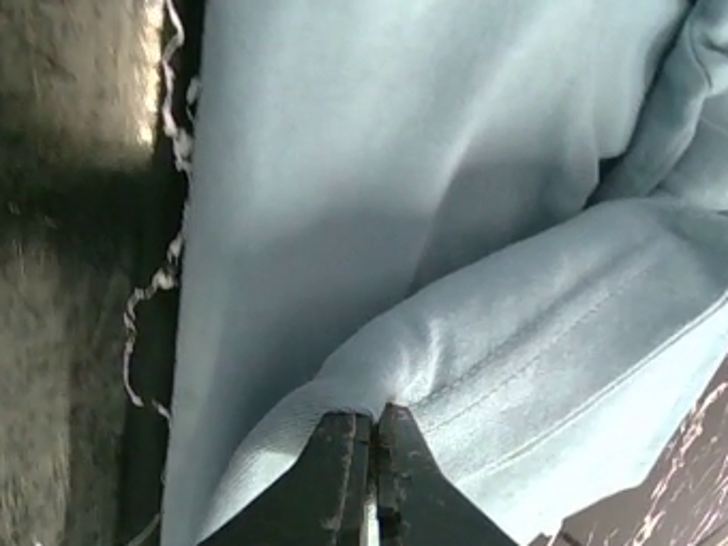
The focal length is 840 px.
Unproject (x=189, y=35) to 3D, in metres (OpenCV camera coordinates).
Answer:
(-0.029, -0.040, 0.141)

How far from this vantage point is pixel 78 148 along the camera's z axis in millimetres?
138

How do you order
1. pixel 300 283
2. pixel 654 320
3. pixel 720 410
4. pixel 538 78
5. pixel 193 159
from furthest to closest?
1. pixel 720 410
2. pixel 654 320
3. pixel 538 78
4. pixel 300 283
5. pixel 193 159

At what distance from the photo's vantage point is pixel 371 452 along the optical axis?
11.7cm

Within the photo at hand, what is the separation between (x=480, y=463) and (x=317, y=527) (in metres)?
0.12

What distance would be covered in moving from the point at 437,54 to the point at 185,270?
6.7 cm

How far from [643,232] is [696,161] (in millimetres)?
36

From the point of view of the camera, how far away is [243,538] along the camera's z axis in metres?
0.08

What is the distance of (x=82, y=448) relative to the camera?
17.2 cm

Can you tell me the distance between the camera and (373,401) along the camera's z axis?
0.16 m

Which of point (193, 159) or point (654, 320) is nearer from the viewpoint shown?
point (193, 159)

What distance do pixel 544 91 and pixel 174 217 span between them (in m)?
0.10

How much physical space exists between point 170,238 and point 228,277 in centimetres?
1.3

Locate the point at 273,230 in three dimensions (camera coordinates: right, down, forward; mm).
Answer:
(-18, -8, 163)

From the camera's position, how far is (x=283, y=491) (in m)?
0.10

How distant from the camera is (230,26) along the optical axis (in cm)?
13.9

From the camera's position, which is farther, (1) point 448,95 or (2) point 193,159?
(1) point 448,95

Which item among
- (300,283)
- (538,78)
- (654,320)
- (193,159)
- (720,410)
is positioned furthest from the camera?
(720,410)

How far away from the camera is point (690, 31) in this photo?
22.5 centimetres

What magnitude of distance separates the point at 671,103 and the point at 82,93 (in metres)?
0.17

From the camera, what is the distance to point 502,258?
199 mm

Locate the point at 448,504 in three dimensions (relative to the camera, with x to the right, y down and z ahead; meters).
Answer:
(0.010, 0.026, 0.093)
